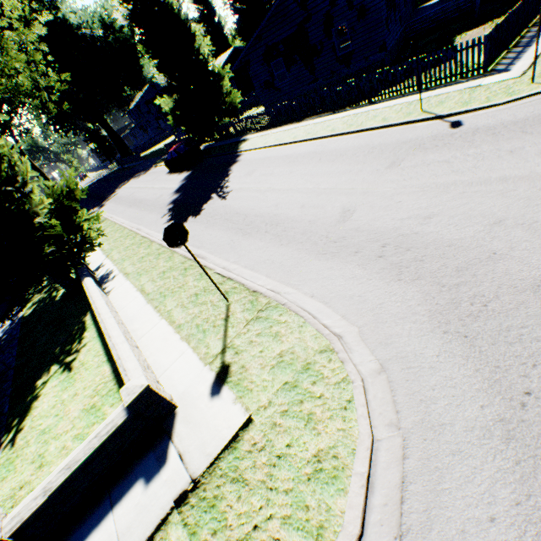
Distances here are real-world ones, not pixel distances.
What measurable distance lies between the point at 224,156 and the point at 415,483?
20.8 meters

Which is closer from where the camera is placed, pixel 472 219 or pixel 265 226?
pixel 472 219

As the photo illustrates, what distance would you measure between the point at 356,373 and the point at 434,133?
28.1ft

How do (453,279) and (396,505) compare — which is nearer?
(396,505)

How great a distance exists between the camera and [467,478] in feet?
9.25

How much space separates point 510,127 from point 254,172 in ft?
32.6

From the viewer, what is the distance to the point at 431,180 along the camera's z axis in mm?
6914

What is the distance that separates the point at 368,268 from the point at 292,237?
275cm

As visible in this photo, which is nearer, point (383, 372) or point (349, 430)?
point (349, 430)

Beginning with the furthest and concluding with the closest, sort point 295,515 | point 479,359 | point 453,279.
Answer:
point 453,279 > point 479,359 > point 295,515

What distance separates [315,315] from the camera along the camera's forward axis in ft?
17.3

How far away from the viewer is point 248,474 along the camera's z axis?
3648 millimetres

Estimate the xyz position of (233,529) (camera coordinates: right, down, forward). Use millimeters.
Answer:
(-445, 3137, 3275)

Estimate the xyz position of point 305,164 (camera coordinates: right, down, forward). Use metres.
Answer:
(1.51, -4.57, 11.65)

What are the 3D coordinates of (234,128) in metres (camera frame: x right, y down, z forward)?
(-3.08, -12.23, 23.22)

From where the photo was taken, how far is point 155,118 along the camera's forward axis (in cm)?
6259

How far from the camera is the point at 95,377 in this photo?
688cm

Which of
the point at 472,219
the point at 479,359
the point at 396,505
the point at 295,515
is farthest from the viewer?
the point at 472,219

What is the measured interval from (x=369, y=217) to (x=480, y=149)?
11.2 feet

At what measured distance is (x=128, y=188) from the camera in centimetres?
2864

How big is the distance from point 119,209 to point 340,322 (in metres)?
23.1

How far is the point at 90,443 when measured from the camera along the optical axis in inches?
167

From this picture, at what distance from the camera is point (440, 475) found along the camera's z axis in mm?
2918
